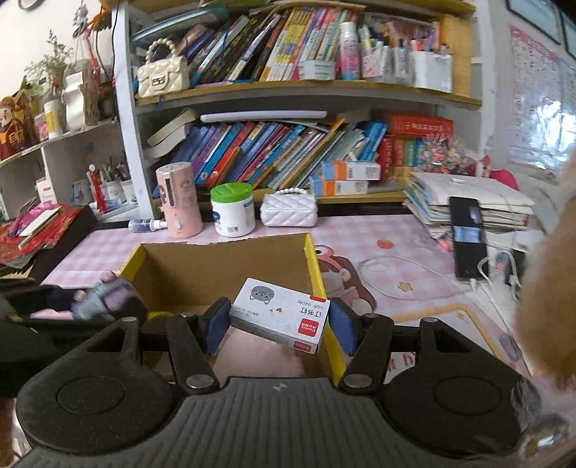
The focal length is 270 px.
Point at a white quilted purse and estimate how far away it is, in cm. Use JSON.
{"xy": [288, 211], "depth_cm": 58.7}
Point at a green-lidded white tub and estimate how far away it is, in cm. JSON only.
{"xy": [232, 208], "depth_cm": 55.7}
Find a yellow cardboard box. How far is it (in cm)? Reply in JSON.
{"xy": [313, 262], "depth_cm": 29.8}
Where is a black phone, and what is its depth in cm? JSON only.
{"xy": [466, 234], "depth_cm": 40.8}
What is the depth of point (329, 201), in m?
0.662
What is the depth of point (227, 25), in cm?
49.9
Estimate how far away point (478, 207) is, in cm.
42.0
